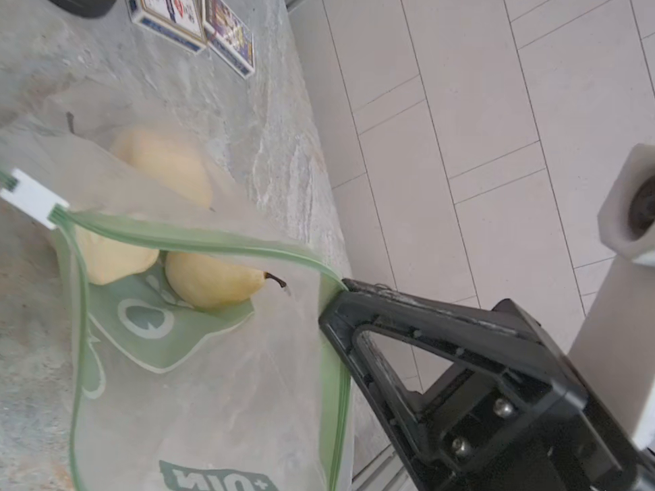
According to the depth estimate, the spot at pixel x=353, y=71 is 0.781 metres from the camera.
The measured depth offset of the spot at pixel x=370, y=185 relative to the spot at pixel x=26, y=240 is 0.463 metres.
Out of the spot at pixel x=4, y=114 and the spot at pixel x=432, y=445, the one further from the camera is the spot at pixel x=4, y=114.
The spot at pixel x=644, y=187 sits 0.138 metres from the camera.
